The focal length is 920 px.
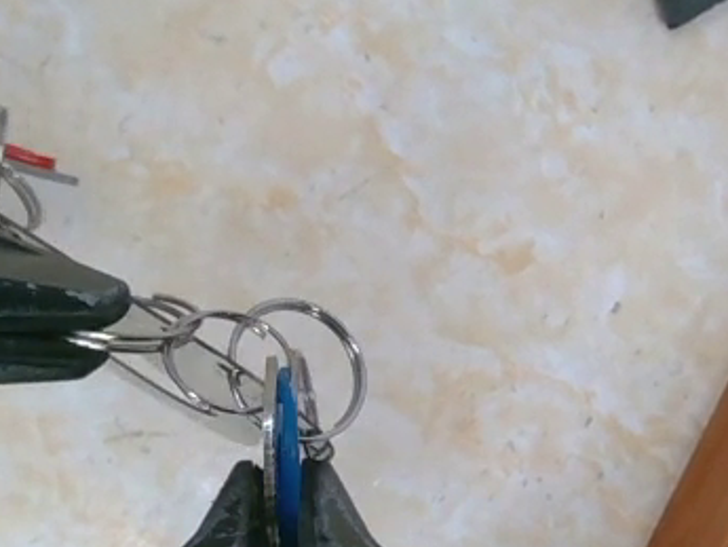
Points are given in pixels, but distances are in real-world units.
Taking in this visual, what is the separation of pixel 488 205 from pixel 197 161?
0.435 ft

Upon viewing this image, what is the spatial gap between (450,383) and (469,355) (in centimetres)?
1.5

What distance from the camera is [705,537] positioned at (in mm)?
424

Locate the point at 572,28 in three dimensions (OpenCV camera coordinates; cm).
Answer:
(9.3, -10.9, 42.6)

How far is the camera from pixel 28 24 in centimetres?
36.8

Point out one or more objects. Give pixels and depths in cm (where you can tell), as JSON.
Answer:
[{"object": "keyring", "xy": [256, 360]}, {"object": "blue-headed key", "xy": [285, 453], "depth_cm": 12.9}, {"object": "table", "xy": [518, 93], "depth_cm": 42.2}, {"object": "red-headed key", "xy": [15, 155], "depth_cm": 37.0}]

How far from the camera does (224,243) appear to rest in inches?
15.52

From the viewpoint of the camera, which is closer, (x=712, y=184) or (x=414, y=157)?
(x=414, y=157)

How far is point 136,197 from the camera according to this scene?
383mm

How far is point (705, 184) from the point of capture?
0.450 m

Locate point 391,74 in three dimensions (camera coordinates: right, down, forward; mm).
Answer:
(11, -85, 407)

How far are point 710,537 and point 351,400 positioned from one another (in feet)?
0.588

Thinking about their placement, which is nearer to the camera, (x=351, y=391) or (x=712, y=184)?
(x=351, y=391)

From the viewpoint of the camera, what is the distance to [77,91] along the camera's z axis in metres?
0.375

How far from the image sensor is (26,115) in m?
0.370

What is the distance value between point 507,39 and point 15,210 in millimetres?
225

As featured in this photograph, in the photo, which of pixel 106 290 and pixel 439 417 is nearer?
pixel 106 290

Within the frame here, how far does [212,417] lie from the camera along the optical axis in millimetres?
395
